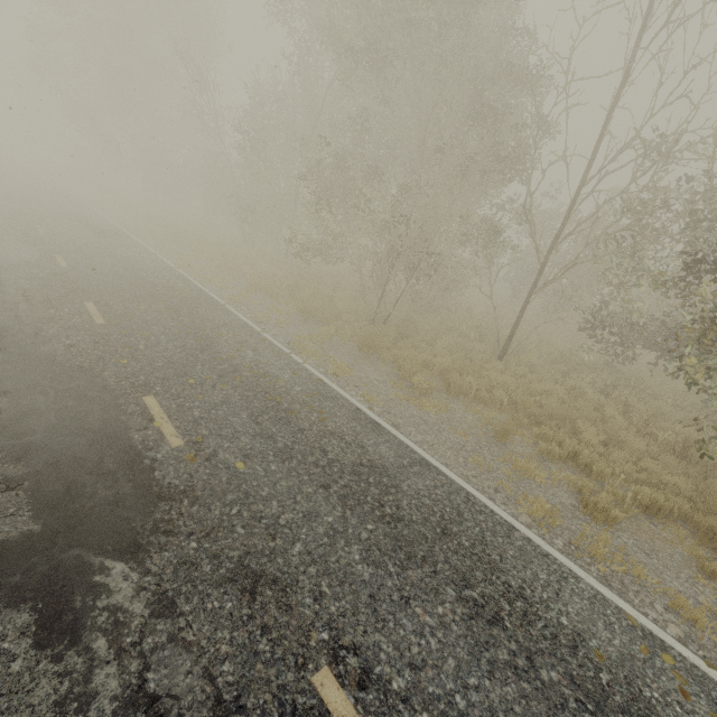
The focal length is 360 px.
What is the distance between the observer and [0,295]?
340 inches

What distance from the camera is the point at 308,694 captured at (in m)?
3.02

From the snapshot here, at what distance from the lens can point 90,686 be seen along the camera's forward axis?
9.16 feet

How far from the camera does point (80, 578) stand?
3455 mm

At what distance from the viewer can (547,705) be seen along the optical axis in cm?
333

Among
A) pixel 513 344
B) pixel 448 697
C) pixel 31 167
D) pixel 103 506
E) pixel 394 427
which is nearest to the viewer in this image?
pixel 448 697

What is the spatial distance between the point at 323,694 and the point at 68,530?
122 inches

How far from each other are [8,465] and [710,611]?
375 inches

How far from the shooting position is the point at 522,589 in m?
4.42

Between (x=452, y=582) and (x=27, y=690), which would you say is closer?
(x=27, y=690)

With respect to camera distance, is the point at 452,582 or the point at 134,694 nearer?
the point at 134,694

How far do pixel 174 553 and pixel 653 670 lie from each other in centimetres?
534

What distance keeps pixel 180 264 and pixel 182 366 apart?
966 centimetres

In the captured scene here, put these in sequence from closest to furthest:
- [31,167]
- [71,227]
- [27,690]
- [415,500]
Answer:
[27,690] → [415,500] → [71,227] → [31,167]

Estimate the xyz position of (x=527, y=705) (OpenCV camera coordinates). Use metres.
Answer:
(1.55, 3.18, 3.29)

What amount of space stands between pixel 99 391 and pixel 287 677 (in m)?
5.30

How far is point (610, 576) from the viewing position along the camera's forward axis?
5.15 meters

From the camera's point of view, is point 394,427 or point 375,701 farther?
point 394,427

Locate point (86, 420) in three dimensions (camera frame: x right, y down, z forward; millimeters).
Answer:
(-4091, 936, 5398)

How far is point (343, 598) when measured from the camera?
3.80 meters

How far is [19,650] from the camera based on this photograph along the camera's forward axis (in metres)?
2.91

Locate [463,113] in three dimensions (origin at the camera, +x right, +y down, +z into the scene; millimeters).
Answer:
(3824, -8935, 13086)
